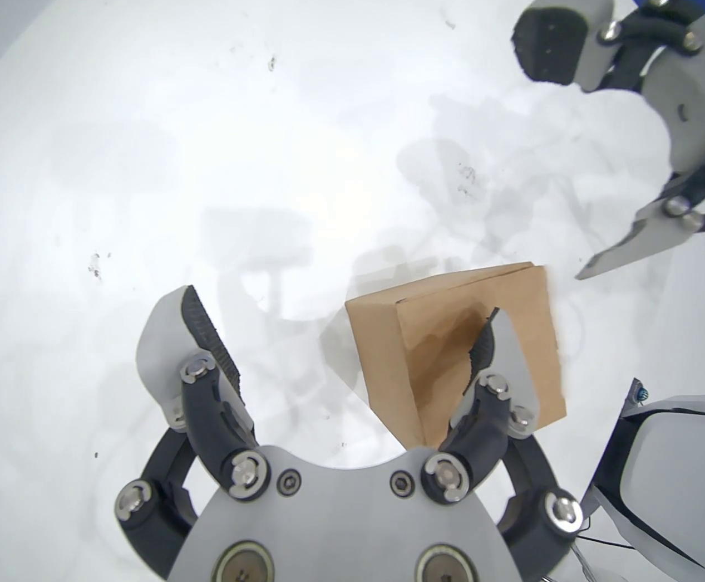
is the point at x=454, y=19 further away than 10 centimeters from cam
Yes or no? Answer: Yes.
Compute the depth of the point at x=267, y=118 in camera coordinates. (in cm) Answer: 18 centimeters.
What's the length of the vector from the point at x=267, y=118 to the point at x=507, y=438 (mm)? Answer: 213 millimeters.
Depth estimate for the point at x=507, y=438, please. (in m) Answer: 0.07 meters.
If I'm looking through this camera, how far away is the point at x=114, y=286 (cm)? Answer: 15 centimeters.
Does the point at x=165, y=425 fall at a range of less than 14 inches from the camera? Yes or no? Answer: Yes.
